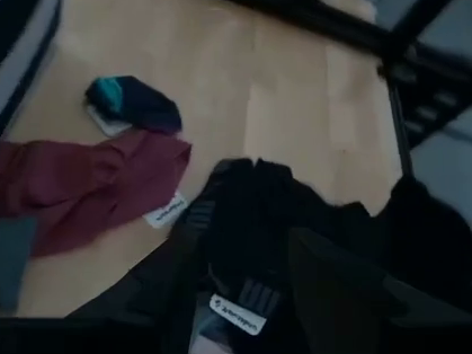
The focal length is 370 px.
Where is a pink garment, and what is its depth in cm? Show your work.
Position in the image: (87, 187)
Edge pixels: (72, 143), (82, 244)
Apparent size = sqrt((82 - 72)^2 + (244 - 143)^2) = 101 px
Physical size: about 10.1 cm
Distance from the camera = focal length * physical size / apparent size = 370 * 10.1 / 101 = 37.0 cm
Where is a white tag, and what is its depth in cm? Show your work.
Position in the image: (234, 312)
Edge pixels: (210, 302), (261, 328)
Apparent size = sqrt((261 - 210)^2 + (328 - 302)^2) = 57 px
Physical size: about 5.0 cm
Distance from the camera = focal length * physical size / apparent size = 370 * 5.0 / 57 = 32.5 cm
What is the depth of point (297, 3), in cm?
62.8
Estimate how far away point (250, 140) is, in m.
0.476
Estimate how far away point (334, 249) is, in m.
0.088
